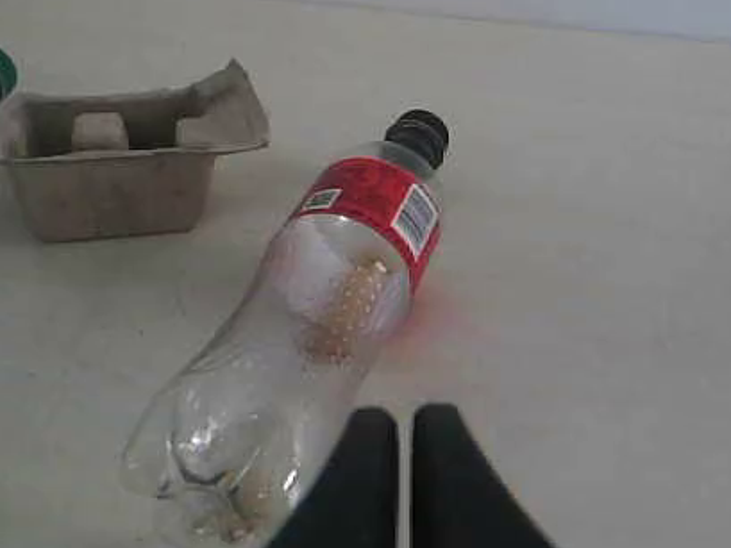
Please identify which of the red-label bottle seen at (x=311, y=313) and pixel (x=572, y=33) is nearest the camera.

The red-label bottle seen at (x=311, y=313)

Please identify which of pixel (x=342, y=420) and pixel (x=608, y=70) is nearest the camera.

Pixel (x=342, y=420)

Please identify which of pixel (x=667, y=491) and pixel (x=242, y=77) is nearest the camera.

Pixel (x=667, y=491)

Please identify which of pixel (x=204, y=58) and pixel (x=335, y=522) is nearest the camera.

Pixel (x=335, y=522)

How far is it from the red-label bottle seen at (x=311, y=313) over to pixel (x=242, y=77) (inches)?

~6.1 inches

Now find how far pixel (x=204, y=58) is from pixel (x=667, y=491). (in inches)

~15.6 inches

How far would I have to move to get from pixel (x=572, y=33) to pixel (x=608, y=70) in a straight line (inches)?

~2.5 inches

